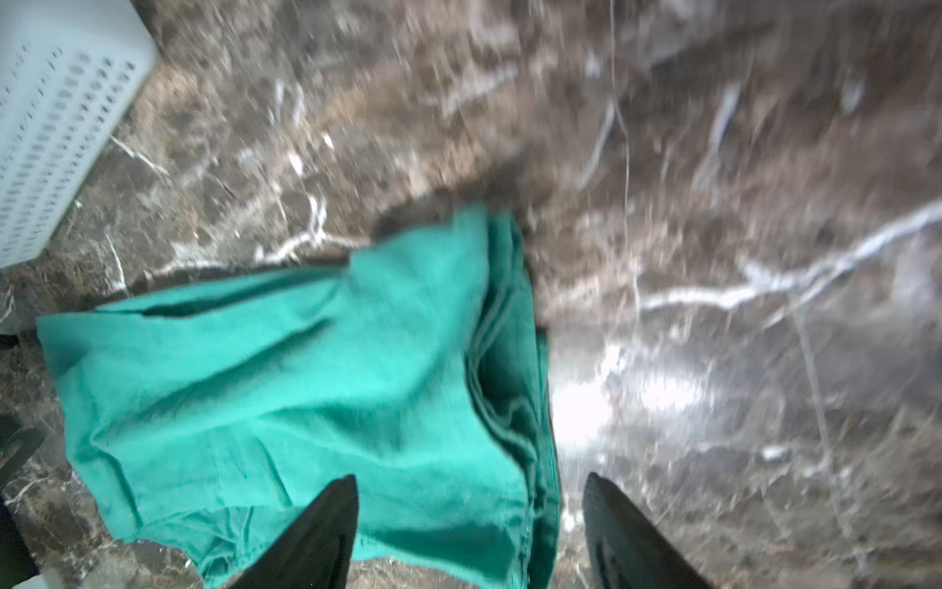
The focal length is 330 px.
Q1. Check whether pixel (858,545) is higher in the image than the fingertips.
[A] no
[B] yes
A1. A

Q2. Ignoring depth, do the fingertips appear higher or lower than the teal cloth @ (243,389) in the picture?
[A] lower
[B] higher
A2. A

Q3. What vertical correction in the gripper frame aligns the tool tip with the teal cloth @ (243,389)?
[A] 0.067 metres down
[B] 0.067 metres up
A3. A

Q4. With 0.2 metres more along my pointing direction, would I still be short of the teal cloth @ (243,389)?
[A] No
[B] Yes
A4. A

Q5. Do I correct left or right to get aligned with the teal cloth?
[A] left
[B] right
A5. A

